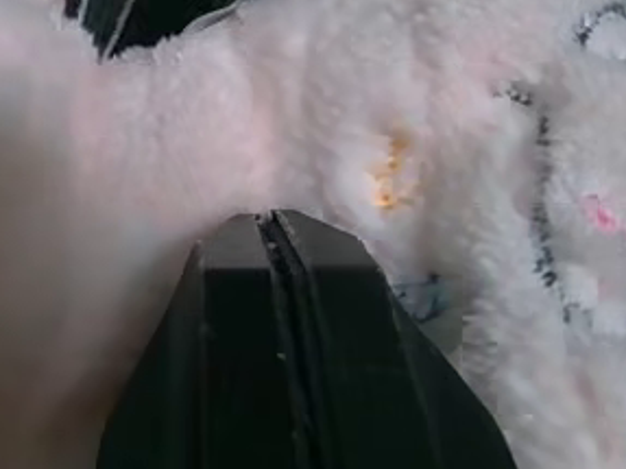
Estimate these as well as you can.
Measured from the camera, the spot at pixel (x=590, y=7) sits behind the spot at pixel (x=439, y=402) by 3.4 centimeters.
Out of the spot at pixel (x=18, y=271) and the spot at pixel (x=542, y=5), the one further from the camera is the spot at pixel (x=542, y=5).
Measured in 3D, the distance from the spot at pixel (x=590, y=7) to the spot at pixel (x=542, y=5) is 0.6 centimeters.
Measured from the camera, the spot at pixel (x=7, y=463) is 7.5 centimeters away.
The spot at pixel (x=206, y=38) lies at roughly 10.9 centimeters from the camera.
